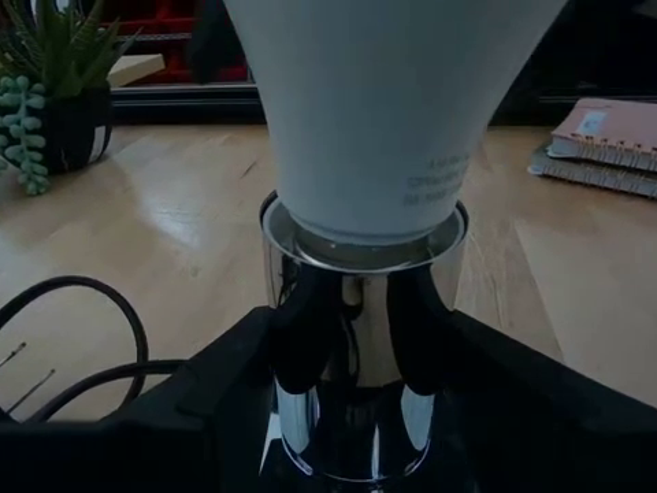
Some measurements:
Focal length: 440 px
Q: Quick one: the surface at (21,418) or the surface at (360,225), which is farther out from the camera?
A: surface at (21,418)
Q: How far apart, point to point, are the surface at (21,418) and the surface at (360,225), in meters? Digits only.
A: 0.139
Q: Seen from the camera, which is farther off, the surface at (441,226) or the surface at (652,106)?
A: surface at (652,106)
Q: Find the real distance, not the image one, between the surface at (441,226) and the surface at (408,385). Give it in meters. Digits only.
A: 0.035
